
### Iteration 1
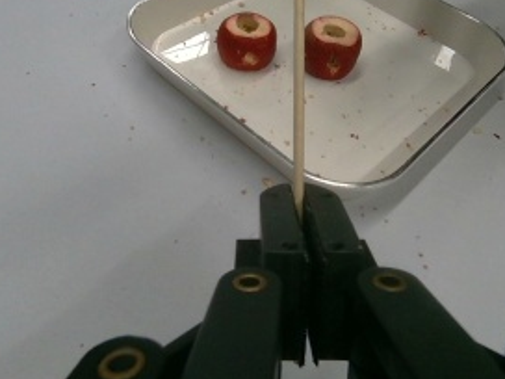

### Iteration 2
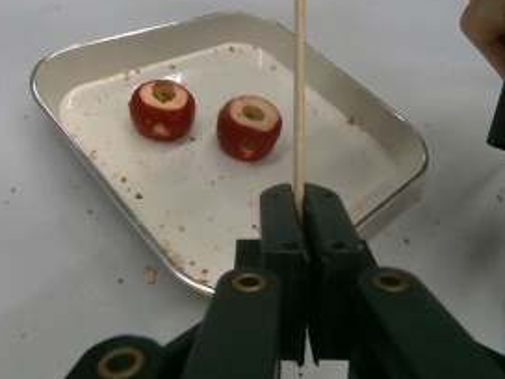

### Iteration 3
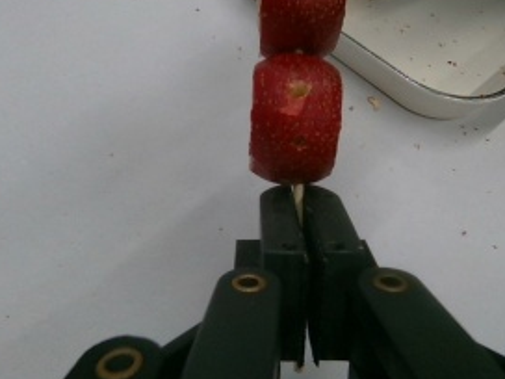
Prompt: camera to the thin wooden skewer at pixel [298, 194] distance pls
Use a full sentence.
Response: Looking through the camera, the thin wooden skewer at pixel [298, 194] is about 9.4 centimetres away.

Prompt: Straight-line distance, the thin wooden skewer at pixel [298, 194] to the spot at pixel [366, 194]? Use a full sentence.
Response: The straight-line distance between the thin wooden skewer at pixel [298, 194] and the spot at pixel [366, 194] is 6.3 centimetres.

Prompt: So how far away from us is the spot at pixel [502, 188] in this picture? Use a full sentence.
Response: The camera's distance to the spot at pixel [502, 188] comes out to 15.3 centimetres.

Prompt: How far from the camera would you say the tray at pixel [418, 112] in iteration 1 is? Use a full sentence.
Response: From the look of it, the tray at pixel [418, 112] in iteration 1 is 19.2 centimetres from the camera.

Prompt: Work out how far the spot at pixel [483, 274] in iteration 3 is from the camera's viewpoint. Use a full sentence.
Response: Along the camera's viewing axis, the spot at pixel [483, 274] in iteration 3 is 13.4 centimetres out.

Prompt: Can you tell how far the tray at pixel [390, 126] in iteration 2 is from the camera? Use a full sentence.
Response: The camera sees the tray at pixel [390, 126] in iteration 2 at a depth of 21.9 centimetres.

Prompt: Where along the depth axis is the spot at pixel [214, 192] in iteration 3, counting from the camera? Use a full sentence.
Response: The estimated depth of the spot at pixel [214, 192] in iteration 3 from the camera is 14.5 centimetres.

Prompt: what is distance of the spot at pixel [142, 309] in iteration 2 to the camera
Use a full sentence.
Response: The camera's distance to the spot at pixel [142, 309] in iteration 2 comes out to 14.0 centimetres.

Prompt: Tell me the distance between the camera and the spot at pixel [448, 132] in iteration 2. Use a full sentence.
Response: The spot at pixel [448, 132] in iteration 2 sits 25.2 centimetres from the camera.

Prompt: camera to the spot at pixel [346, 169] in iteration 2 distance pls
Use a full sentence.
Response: The camera sees the spot at pixel [346, 169] in iteration 2 at a depth of 20.4 centimetres.

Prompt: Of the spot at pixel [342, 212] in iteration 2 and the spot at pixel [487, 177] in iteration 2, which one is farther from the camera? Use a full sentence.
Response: Comparing how far the spot at pixel [487, 177] in iteration 2 and the spot at pixel [342, 212] in iteration 2 are from the camera, the farther is the spot at pixel [487, 177] in iteration 2.

